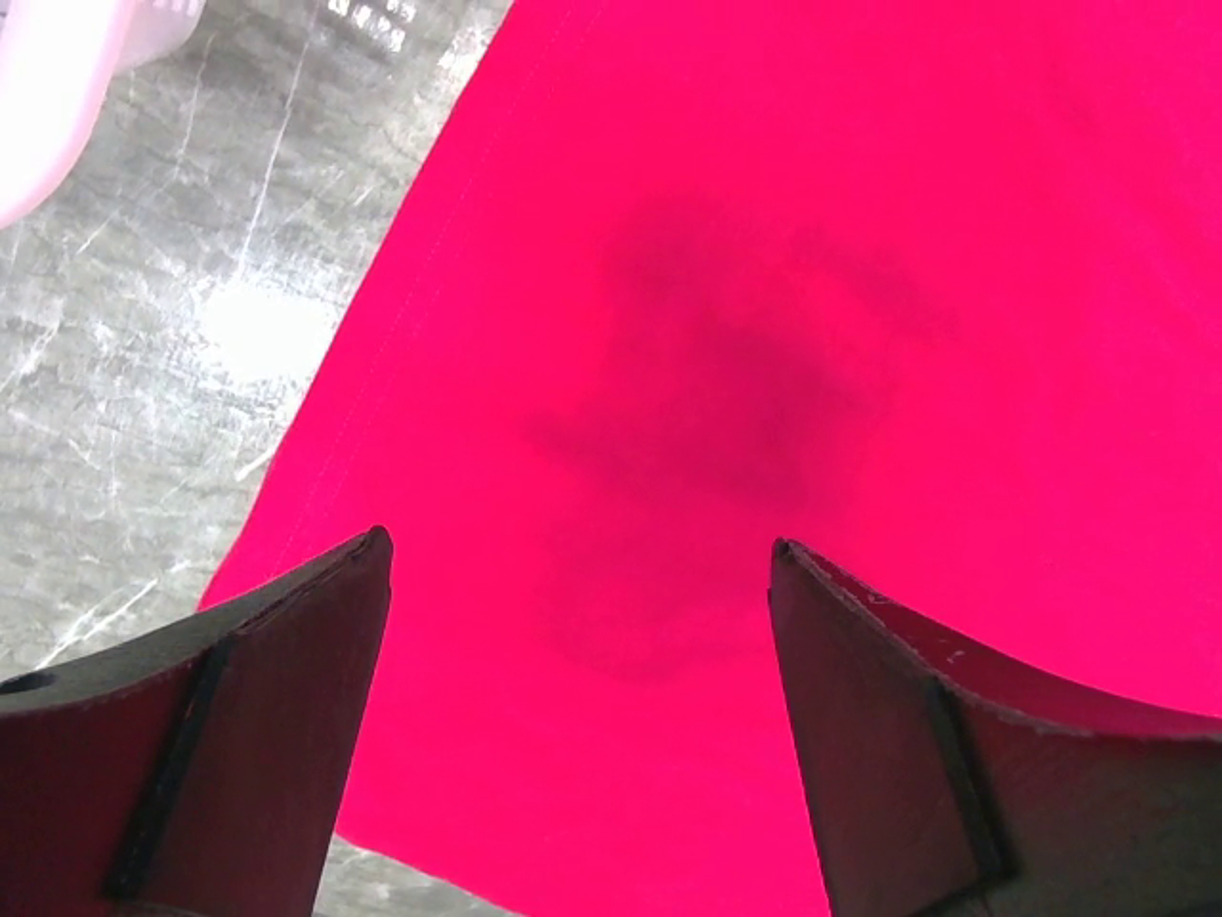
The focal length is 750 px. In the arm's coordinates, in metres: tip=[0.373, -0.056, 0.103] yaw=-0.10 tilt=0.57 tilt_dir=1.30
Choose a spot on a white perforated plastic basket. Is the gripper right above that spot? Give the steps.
White perforated plastic basket: at (65, 48)
Spot straight below the gripper: (562, 428)
Error right in the picture ≈ -0.071 m
Error up in the picture ≈ 0.085 m
Picture right, in the arm's axes = (cos(yaw), sin(yaw)) = (cos(-0.10), sin(-0.10)) = (0.995, -0.100)
Picture up, in the arm's axes = (-sin(yaw), cos(yaw)) = (0.100, 0.995)
Move = error right × picture right + error up × picture up = -0.071 × (0.995, -0.100) + 0.085 × (0.100, 0.995) = (-0.062, 0.092) m
New position = tip + move = (0.373, -0.056) + (-0.062, 0.092) = (0.311, 0.036) m
Distance to move = √((-0.062)² + 0.092²) = 0.111 m
Lined up (within 0.02 m)? 0.111 ≥ 0.02, so no
